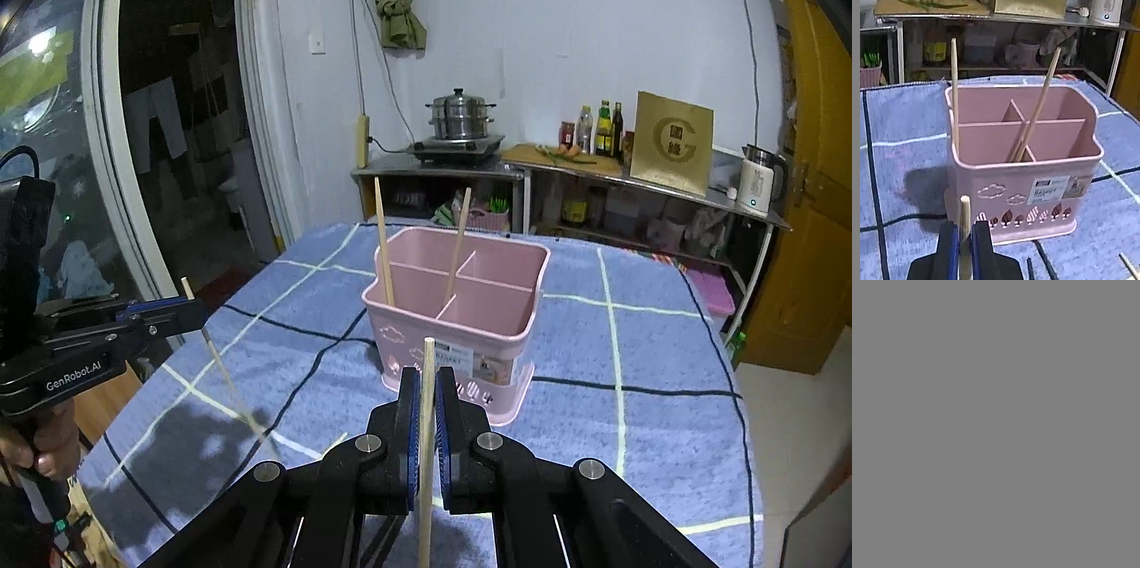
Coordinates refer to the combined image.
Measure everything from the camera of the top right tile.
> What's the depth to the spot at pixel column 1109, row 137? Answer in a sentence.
The camera is separated from the spot at pixel column 1109, row 137 by 535 millimetres.
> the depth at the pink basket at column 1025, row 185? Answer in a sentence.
The range from the camera to the pink basket at column 1025, row 185 is 291 millimetres.
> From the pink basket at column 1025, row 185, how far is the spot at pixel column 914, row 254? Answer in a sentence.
The distance from the pink basket at column 1025, row 185 to the spot at pixel column 914, row 254 is 132 millimetres.
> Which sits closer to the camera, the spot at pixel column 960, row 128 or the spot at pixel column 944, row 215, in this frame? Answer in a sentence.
Depth-wise, of the spot at pixel column 960, row 128 and the spot at pixel column 944, row 215, the nearer is the spot at pixel column 960, row 128.
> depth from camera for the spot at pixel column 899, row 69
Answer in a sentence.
In camera coordinates, the spot at pixel column 899, row 69 has a depth of 1179 millimetres.
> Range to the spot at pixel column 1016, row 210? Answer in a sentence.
The z-distance from the camera to the spot at pixel column 1016, row 210 is 310 millimetres.
